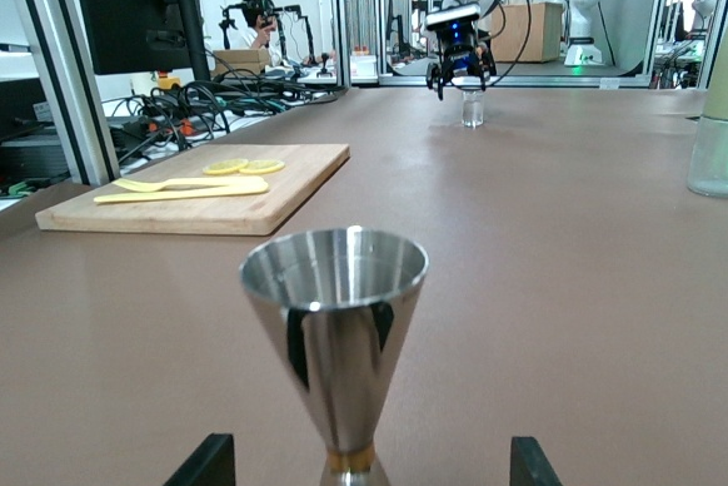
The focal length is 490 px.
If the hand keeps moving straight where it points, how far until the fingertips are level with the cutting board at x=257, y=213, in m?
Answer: 0.294 meters
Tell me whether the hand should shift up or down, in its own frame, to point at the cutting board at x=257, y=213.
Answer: Up
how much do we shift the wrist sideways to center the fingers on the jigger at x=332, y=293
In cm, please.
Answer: 1.0 centimeters left
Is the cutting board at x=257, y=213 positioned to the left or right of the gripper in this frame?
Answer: Left
